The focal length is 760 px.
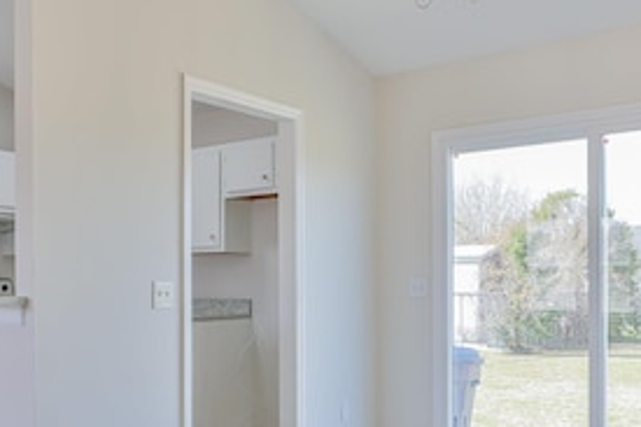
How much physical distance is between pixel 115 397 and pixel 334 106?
86.3 inches

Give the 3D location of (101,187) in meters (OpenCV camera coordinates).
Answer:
(-0.89, -0.10, 3.00)

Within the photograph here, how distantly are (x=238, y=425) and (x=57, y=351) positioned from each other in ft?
8.72

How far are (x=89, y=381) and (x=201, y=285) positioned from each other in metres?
2.83

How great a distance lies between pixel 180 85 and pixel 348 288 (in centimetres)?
168

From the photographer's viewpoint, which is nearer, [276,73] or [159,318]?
[159,318]

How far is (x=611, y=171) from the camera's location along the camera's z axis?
4.08m

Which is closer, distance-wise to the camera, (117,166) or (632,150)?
(117,166)

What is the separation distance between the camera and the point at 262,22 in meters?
3.94

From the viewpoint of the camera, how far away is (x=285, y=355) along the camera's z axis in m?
4.08

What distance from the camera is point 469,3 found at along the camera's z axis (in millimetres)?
3989

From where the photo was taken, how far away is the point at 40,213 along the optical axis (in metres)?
2.74

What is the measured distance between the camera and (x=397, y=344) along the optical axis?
15.2ft

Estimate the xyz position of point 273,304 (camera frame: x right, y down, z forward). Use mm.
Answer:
(-345, 651, 5368)

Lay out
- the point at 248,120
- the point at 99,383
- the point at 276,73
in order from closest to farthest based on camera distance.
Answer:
1. the point at 99,383
2. the point at 276,73
3. the point at 248,120

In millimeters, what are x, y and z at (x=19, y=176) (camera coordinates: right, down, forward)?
(-1133, -140, 2763)

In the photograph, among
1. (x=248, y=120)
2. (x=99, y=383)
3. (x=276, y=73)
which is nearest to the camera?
(x=99, y=383)

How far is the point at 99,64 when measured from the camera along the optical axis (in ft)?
9.89

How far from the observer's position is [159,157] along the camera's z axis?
328 cm

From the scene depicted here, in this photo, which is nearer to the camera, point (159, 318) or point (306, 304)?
point (159, 318)

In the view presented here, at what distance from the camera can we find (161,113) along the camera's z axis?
10.9 ft

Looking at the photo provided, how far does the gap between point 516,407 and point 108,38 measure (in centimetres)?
290

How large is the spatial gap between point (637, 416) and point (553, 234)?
1.01 m
